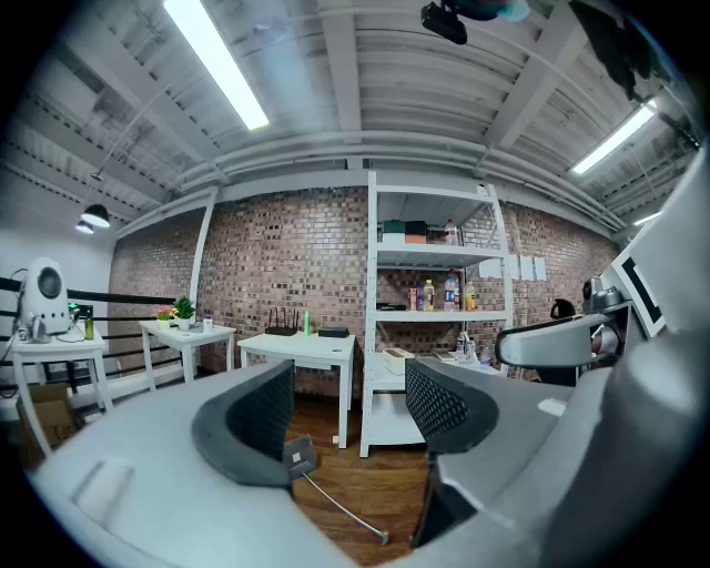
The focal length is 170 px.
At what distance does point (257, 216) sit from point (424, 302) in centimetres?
199.5

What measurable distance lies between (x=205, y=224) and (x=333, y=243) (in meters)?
1.750

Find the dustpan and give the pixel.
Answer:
(298,453)

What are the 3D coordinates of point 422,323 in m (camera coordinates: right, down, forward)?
(0.632, 0.402, 1.512)

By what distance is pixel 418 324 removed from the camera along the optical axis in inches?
59.56

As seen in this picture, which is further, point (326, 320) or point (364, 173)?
point (364, 173)

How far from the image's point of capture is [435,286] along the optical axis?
5.067ft

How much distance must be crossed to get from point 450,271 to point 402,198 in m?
0.664

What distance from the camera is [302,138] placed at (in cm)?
122.8

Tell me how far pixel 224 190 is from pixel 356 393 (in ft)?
10.206

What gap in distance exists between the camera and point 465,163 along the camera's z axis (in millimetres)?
1422

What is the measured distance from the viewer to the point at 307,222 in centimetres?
171.2

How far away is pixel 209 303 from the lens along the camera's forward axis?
5.557ft

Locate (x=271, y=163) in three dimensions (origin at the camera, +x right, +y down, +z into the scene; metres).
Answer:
(-0.941, -1.312, 1.521)

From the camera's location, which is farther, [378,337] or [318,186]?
[318,186]

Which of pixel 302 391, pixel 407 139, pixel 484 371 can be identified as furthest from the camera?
pixel 302 391

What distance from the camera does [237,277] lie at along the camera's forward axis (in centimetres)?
169.9

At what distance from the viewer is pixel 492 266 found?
1548mm
